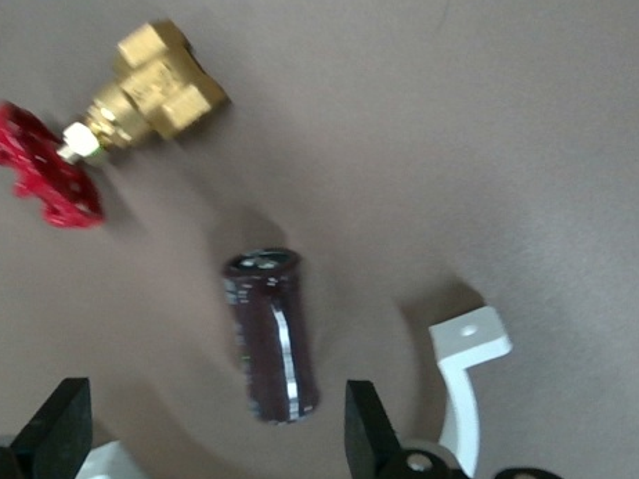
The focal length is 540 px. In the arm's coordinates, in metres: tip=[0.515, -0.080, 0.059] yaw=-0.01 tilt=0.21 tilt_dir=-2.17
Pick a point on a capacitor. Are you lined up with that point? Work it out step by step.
Capacitor: pixel (271, 337)
Spot straight below the gripper: (235, 352)
Offset right in the image ≈ 0.014 m
Offset up in the image ≈ 0.008 m
Image right, in the arm's axes = (cos(yaw), sin(yaw)) = (cos(-0.01), sin(-0.01)) = (1.000, -0.010)
Image up, in the arm's axes = (-sin(yaw), cos(yaw)) = (0.010, 1.000)
Move = offset right × image right + offset up × image up = 0.014 × (1.000, -0.010) + 0.008 × (0.010, 1.000) = (0.014, 0.008) m
Target = tip + move = (0.515, -0.080) + (0.014, 0.008) = (0.529, -0.072) m
Length of the move = √(0.014² + 0.008²) = 0.016 m
Lined up (within 0.02 m)? 0.016 < 0.02, so yes
